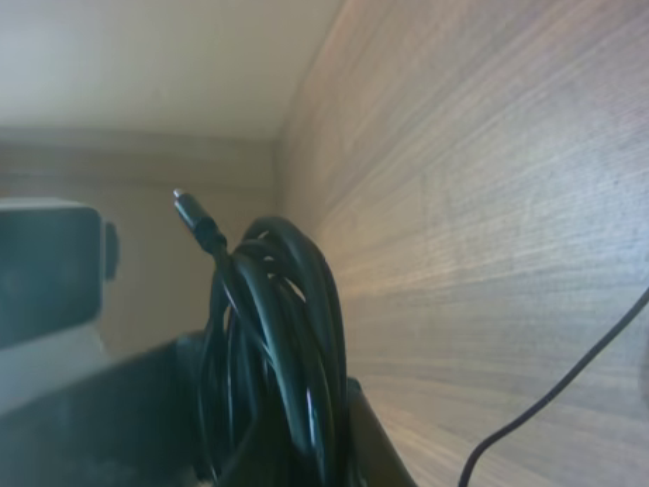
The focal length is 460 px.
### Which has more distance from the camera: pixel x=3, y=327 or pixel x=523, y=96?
Pixel x=523, y=96.

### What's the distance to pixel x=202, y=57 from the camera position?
About 70.8 cm.

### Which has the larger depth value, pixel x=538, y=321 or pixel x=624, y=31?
Pixel x=538, y=321.

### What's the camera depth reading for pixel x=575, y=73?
About 25.3 cm.

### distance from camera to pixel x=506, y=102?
About 30.6 cm.

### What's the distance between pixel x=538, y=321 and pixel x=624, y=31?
About 16.4 cm.

